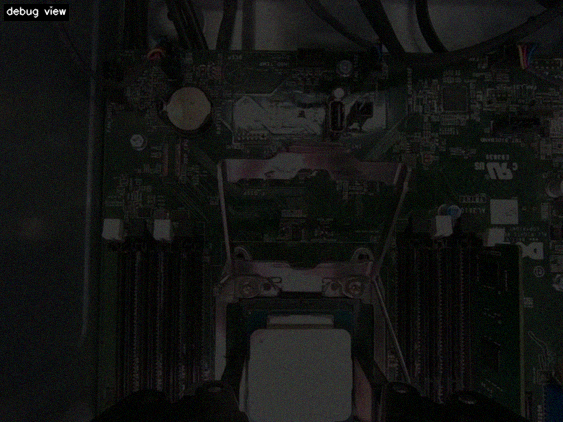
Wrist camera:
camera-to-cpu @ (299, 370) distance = 14.3 cm.
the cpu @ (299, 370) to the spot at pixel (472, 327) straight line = 7.8 cm.
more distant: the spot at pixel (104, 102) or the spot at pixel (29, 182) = The spot at pixel (104, 102).
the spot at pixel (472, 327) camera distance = 15.3 cm.
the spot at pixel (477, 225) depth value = 14.2 cm.
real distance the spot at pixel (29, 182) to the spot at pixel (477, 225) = 16.6 cm.
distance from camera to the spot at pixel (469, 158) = 16.3 cm.
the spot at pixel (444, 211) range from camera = 16.1 cm.
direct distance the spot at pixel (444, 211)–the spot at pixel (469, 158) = 2.8 cm.
